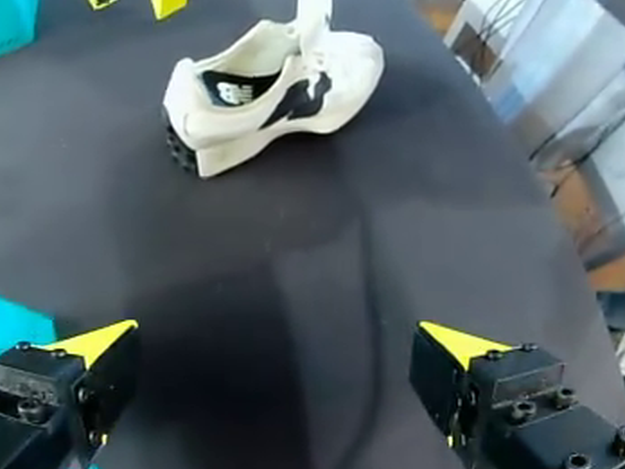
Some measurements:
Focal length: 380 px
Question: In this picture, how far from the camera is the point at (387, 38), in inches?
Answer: ~20.9 inches

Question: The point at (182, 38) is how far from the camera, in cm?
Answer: ~44.9 centimetres

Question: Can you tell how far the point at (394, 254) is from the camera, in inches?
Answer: ~15.8 inches

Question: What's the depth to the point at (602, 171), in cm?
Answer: ~92.2 centimetres

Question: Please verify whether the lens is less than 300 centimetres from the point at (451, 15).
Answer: Yes

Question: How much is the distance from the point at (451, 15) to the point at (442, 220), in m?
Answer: ~1.985 metres

